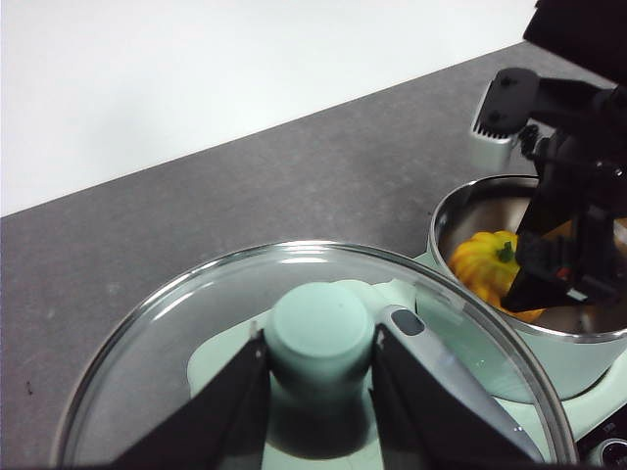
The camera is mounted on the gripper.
Input: Say which is nearer to the lens: the spot at pixel column 294, row 248 or the spot at pixel column 404, row 103.
1. the spot at pixel column 404, row 103
2. the spot at pixel column 294, row 248
Output: 2
Input: How far is the spot at pixel column 66, row 117 to the spot at pixel column 106, row 259?
1. 9 cm
2. 19 cm
Output: 2
Input: depth check: the spot at pixel column 612, row 74 vs the spot at pixel column 106, row 259, which is farther
1. the spot at pixel column 612, row 74
2. the spot at pixel column 106, row 259
Output: 2
Input: What's the camera's distance to the spot at pixel column 443, row 378?
1. 17 cm
2. 9 cm
Output: 1
